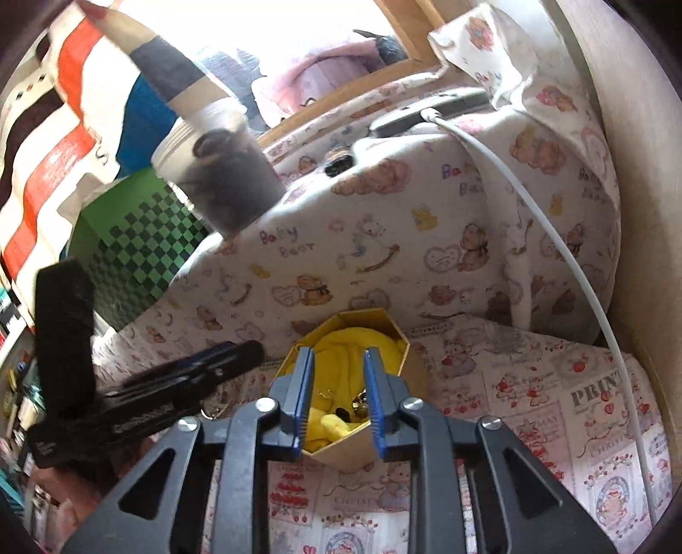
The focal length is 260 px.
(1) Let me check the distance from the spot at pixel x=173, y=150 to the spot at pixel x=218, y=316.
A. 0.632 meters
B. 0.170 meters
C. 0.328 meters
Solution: B
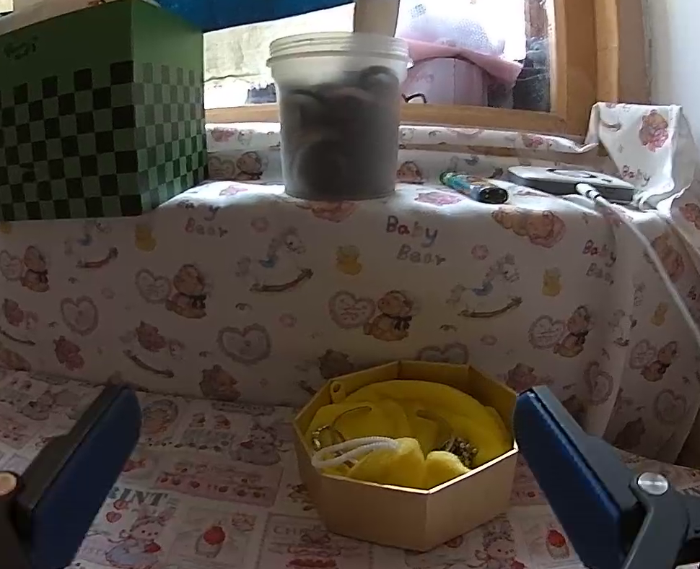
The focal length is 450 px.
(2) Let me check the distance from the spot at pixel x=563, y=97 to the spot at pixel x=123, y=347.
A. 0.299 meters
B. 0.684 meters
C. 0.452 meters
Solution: C
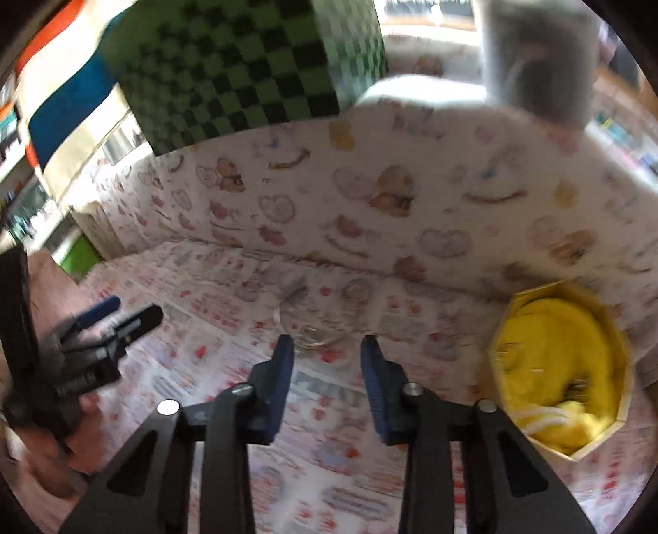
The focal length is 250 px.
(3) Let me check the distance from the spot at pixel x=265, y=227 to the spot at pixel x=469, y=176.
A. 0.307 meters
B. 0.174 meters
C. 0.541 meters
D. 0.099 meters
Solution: B
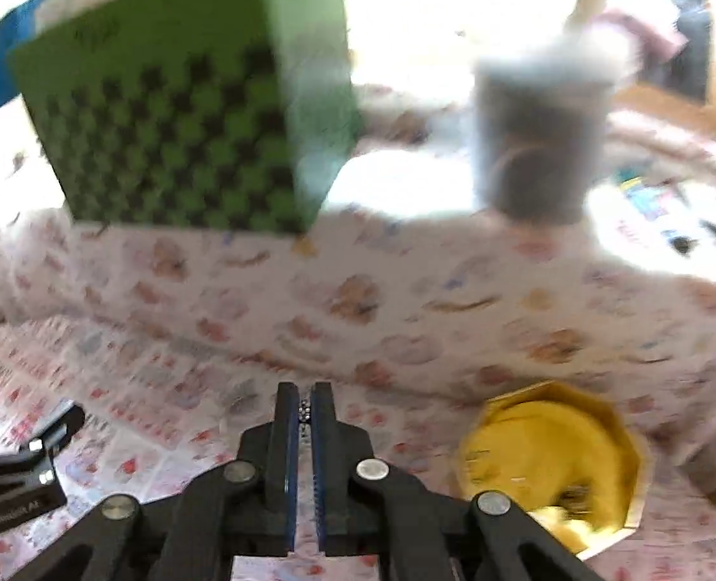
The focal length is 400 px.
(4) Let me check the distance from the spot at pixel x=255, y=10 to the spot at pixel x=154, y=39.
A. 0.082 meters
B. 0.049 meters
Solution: B
